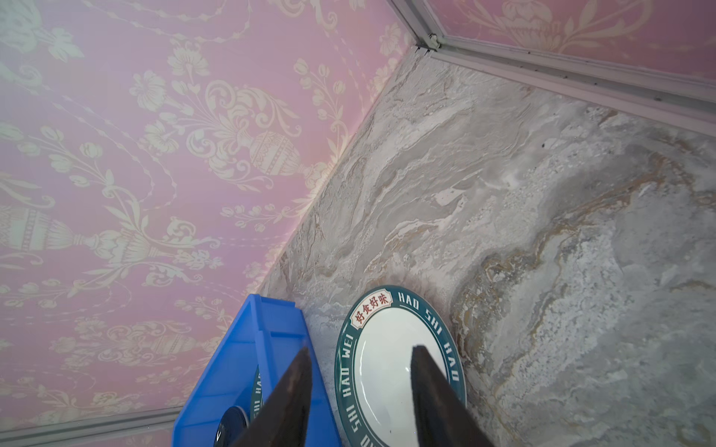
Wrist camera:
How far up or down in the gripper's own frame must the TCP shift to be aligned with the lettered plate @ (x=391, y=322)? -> Down by 16.1cm.
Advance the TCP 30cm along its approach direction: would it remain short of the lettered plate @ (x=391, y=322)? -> No.
